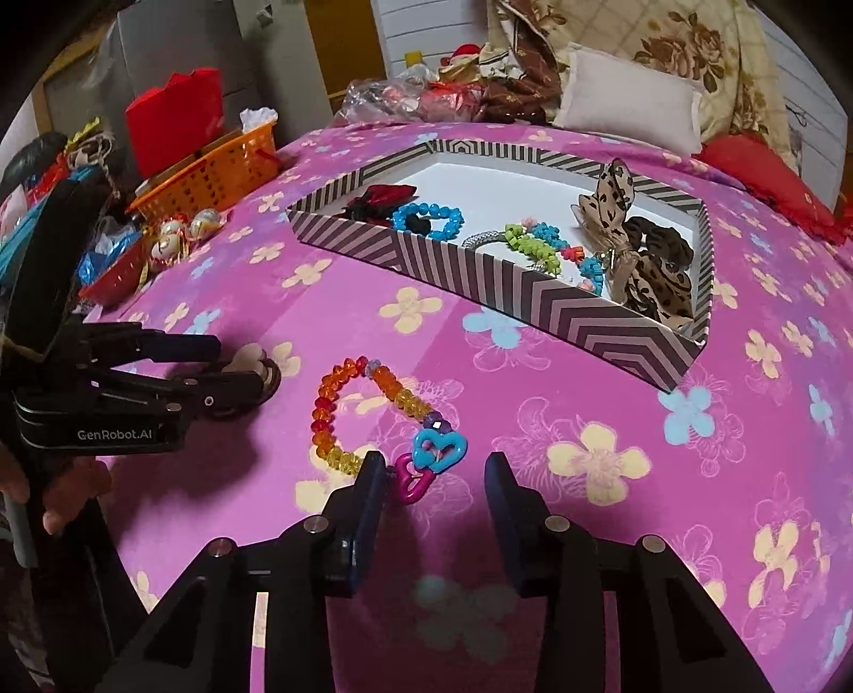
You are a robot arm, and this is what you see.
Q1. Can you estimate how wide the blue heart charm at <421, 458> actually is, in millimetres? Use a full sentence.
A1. The blue heart charm at <421, 458> has a width of 21 mm.

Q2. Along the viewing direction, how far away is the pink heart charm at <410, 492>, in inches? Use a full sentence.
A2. The pink heart charm at <410, 492> has a depth from the camera of 5.0 in.

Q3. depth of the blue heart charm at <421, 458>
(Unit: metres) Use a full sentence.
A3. The depth of the blue heart charm at <421, 458> is 0.132 m.

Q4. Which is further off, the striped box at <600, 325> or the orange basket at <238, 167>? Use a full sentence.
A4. Comparing how far the striped box at <600, 325> and the orange basket at <238, 167> are from the camera, the farther is the orange basket.

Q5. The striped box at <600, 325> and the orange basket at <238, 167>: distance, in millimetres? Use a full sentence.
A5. The vector from the striped box at <600, 325> to the orange basket at <238, 167> has a length of 631 mm.

